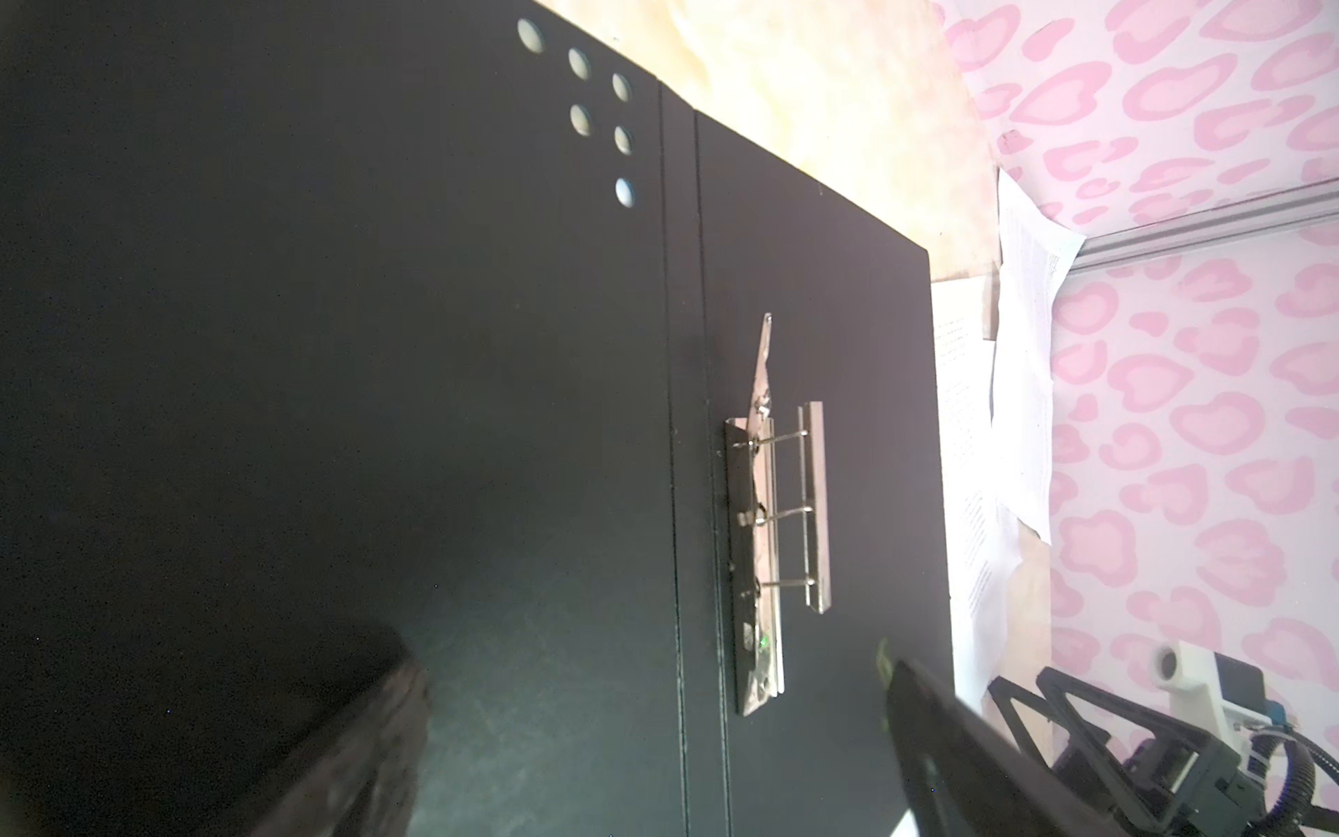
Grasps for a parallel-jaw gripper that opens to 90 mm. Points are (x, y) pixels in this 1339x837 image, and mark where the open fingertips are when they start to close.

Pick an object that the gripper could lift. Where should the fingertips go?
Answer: [[719, 514], [796, 502]]

